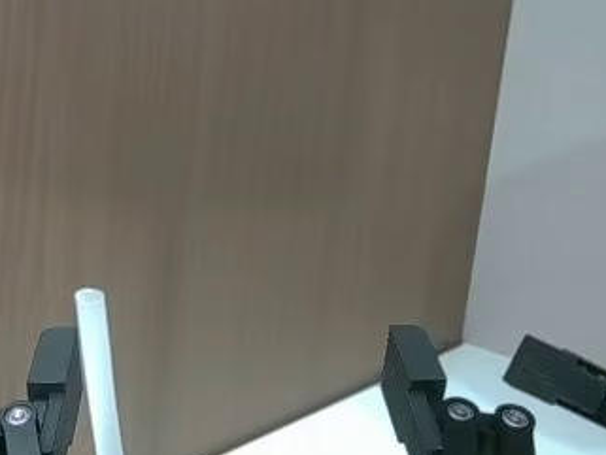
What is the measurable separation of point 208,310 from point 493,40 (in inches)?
15.62

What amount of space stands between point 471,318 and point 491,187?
12.7cm

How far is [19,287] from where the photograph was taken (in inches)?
14.38

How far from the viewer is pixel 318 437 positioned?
55.9cm

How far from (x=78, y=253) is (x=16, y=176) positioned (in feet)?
0.20

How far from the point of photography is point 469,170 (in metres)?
0.73

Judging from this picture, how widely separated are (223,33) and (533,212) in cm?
38.4

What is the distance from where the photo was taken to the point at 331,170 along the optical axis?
55.9 cm

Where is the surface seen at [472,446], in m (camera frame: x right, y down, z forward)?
(0.033, 0.044, 0.155)

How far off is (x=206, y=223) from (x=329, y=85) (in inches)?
5.58

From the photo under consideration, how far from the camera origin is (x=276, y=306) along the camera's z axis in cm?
54.5

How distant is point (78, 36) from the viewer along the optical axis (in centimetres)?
35.5

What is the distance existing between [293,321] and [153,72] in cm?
23.8

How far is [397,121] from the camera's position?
24.14 inches

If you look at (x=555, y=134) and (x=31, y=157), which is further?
(x=555, y=134)

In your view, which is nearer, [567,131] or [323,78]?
[323,78]

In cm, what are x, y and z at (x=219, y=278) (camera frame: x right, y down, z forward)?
(-5.5, 3.3, 48.8)

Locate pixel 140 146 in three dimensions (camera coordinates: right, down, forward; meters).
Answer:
(-0.091, -0.045, 0.407)

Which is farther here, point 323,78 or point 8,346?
point 323,78

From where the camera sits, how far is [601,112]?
663 mm

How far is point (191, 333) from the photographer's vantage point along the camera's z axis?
1.568 feet

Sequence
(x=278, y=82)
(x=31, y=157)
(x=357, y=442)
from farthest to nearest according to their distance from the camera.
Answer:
(x=357, y=442)
(x=278, y=82)
(x=31, y=157)

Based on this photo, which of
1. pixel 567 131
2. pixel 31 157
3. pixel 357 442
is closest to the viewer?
pixel 31 157
